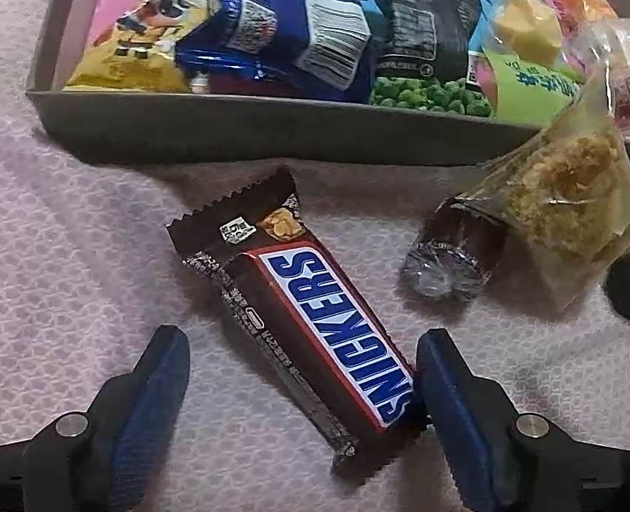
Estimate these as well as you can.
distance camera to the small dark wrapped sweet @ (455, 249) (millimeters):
129
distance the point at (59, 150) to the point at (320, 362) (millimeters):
86
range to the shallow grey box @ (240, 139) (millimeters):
119
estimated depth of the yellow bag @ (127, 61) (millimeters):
110
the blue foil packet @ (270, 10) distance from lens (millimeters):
111
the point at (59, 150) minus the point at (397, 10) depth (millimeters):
-33
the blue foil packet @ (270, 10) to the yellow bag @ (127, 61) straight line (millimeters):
43
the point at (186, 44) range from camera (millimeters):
107
